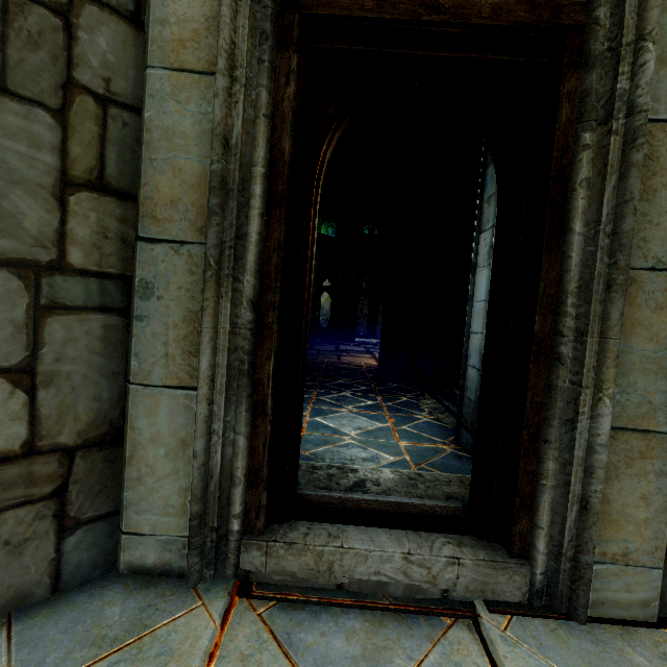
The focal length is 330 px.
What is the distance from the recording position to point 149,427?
1.56 m

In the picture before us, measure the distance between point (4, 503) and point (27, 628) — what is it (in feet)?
1.62

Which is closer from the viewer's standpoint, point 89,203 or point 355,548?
point 89,203

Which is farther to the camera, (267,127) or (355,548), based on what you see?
(355,548)

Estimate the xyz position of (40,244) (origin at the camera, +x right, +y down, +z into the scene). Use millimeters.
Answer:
(-1173, -356, 1334)

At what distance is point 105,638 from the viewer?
129 cm

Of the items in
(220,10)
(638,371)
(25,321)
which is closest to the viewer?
(25,321)

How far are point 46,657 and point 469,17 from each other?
3106mm

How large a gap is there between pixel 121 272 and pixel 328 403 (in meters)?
3.91

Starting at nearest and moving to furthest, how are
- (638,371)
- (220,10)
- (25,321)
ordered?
(25,321)
(220,10)
(638,371)

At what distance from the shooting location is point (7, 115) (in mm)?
1239

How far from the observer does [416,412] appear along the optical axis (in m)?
5.02

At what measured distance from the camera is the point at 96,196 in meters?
1.44

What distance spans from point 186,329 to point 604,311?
1.89 meters

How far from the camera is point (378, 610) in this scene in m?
1.55

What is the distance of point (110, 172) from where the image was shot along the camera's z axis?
4.80 ft

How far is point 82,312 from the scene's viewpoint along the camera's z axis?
1.44m

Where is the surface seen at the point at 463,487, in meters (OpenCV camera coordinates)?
(0.93, 1.10, 2.40)

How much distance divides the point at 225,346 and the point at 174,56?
1.31 meters

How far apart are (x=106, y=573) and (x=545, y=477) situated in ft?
7.01

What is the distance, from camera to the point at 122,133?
1.49 meters

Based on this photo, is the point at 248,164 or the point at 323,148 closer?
the point at 248,164

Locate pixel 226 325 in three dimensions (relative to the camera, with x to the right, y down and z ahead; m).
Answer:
(-0.49, -0.04, 1.53)
